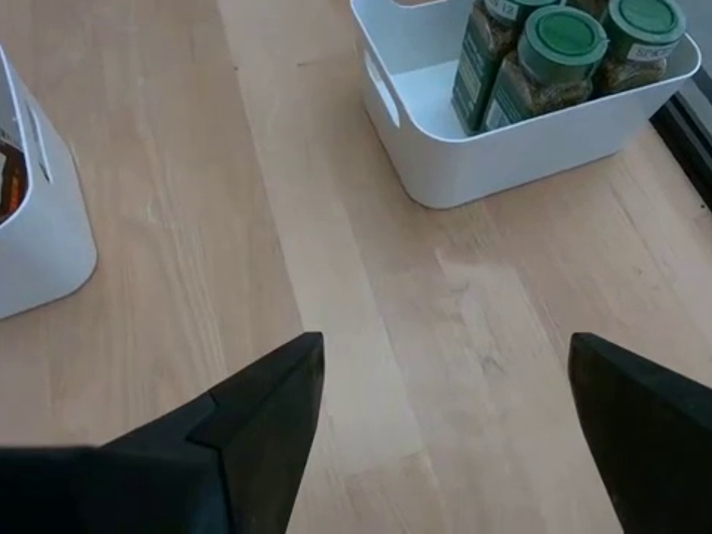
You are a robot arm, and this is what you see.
> which one closer to camera, pixel 334,445 or pixel 189,66?
Pixel 334,445 is nearer.
> Distance from pixel 189,66 to pixel 485,386 in centimetres?
Estimated: 32.2 cm.
> Measure pixel 626,301 to pixel 150,392, straight line. Give it in centimetres.
They're about 29.3 cm apart.
> Is the distance from the camera to pixel 626,301 smaller than the distance from the camera to pixel 88,143?
Yes
> Estimate the true distance between pixel 343,500 and pixel 88,143. Give it in centimetres.
I get 29.2 cm.
> distance camera pixel 485,386
Give it in centimetres.
It's roughly 27.4 cm from the lens.
> distance from camera to pixel 343,500 in centimetres?
About 25.0 cm.
> please estimate depth for pixel 150,392
Give it in centimetres.
It's roughly 27.7 cm from the lens.
